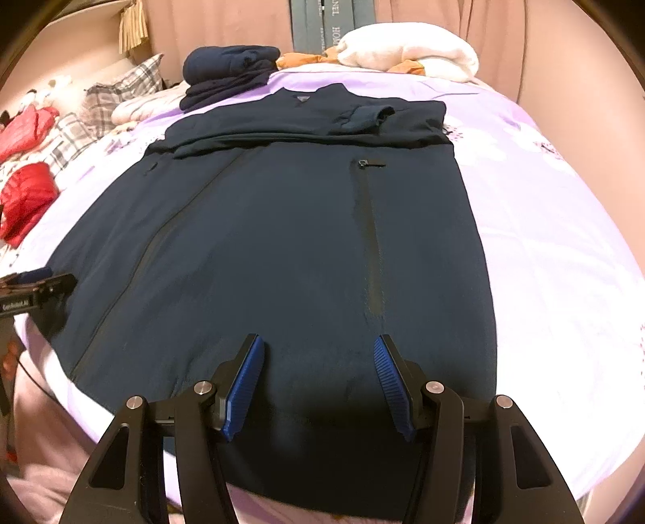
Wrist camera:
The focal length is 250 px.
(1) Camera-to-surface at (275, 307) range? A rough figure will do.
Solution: 13 cm
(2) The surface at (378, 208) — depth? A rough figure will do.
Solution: 18 cm
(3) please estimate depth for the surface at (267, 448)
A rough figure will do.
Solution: 9 cm
